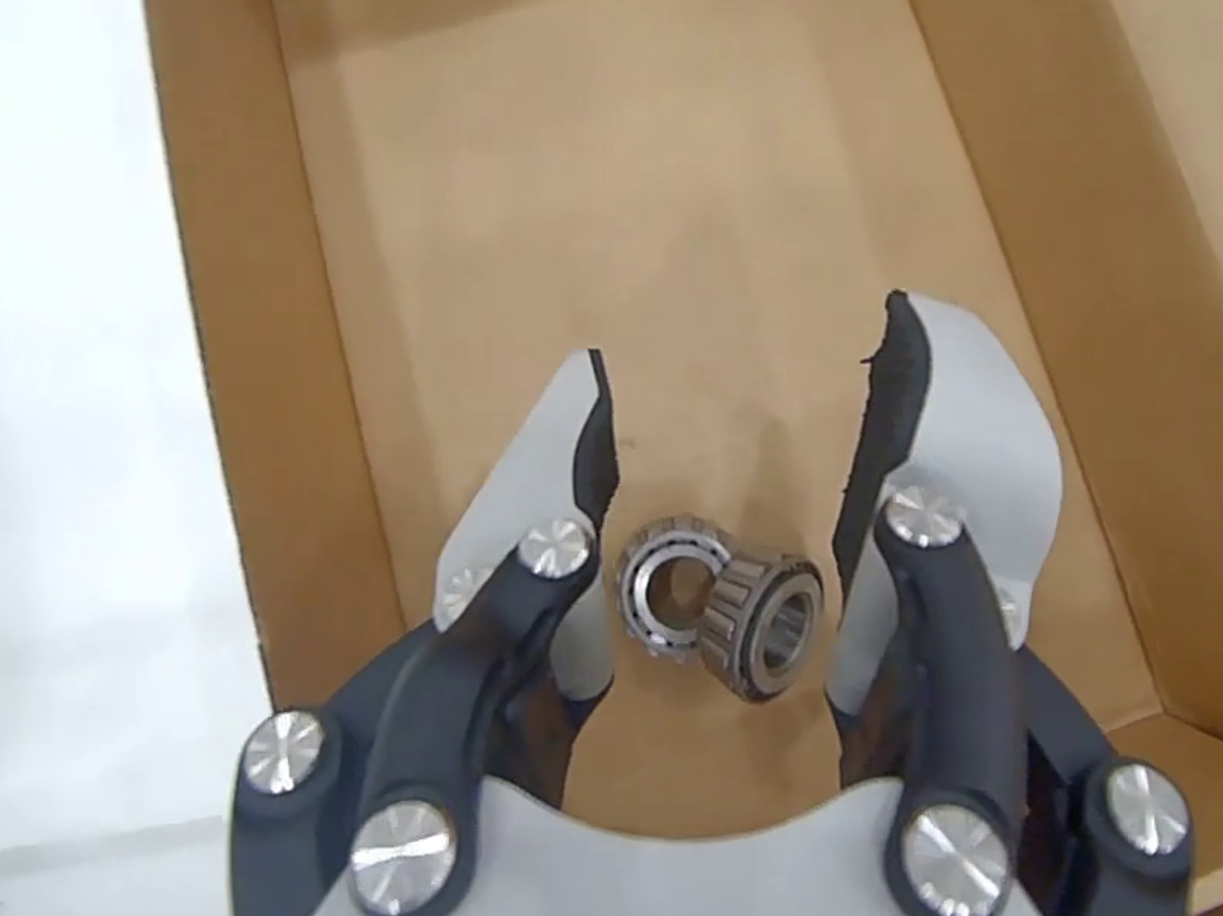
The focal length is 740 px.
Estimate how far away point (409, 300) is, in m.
0.218
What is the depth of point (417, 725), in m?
0.068
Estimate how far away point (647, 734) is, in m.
0.200
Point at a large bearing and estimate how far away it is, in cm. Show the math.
Location: (679, 539)
Edge pixels: (643, 643), (692, 516)
Apparent size = √((692 - 643)² + (643 - 516)²) = 136 px
Physical size ≈ 3.5 cm
Depth = focal length · physical size / apparent size = 740 · 3.5 / 136 = 19.0 cm
